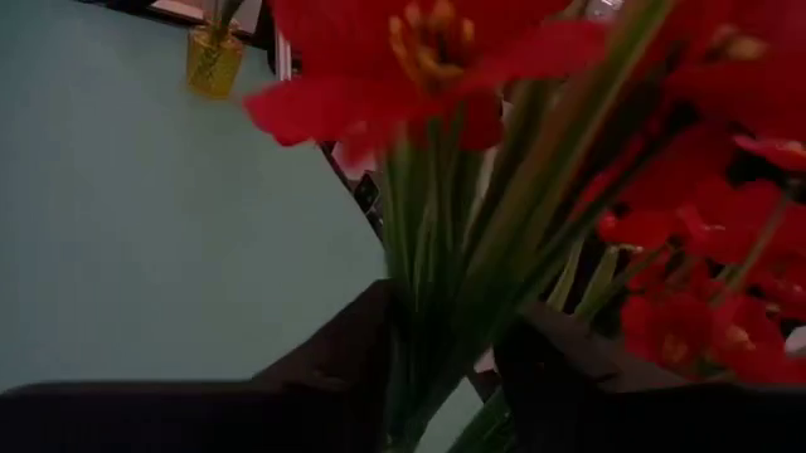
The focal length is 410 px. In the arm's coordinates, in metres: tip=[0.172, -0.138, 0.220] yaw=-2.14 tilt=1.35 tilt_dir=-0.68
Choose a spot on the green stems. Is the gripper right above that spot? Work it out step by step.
Green stems: pixel (435, 329)
Going straight down, the gripper lands: below the image
Error right in the image ≈ -0.009 m
Error up in the image ≈ -0.020 m (measured in the arm's xy plane; from this camera angle, the point appears above the landing spot)
Image right, in the arm's axes = (cos(yaw), sin(yaw)) = (cos(-2.14), sin(-2.14)) = (-0.539, -0.842)
Image up, in the arm's axes = (-sin(yaw), cos(yaw)) = (0.842, -0.539)
Move = error right × image right + error up × image up = -0.009 × (-0.539, -0.842) + (-0.020) × (0.842, -0.539) = (-0.012, 0.018) m
Target = tip + move = (0.172, -0.138) + (-0.012, 0.018) = (0.160, -0.120) m
Length of the move = √((-0.012)² + 0.018²) = 0.022 m
Lined up (within 0.02 m)? 0.022 ≥ 0.02, so no
